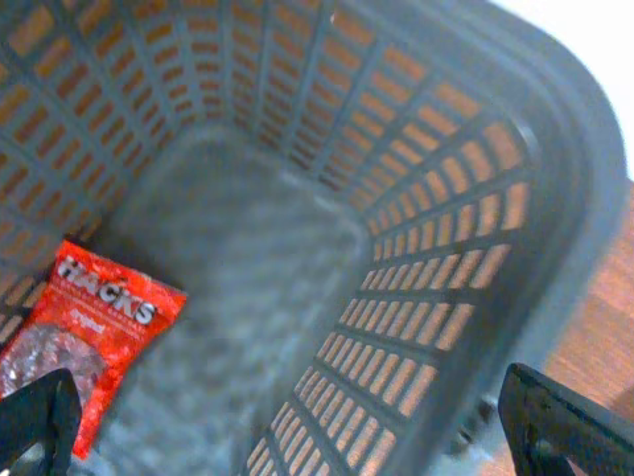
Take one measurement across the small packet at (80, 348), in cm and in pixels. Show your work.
Actual size ≈ 9.0 cm
Edge pixels: (30, 317), (123, 375)
Size in the image = √((123 - 30)² + (375 - 317)²) = 110 px
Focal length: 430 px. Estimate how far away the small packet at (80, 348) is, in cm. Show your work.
Depth = focal length × actual size / size in the image = 430 × 9.0 / 110 = 35.2 cm
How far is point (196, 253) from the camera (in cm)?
40.9
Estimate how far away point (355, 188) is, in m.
0.38
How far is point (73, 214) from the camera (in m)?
0.34
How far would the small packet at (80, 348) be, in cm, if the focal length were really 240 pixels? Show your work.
Depth = focal length × actual size / size in the image = 240 × 9.0 / 110 = 19.6 cm
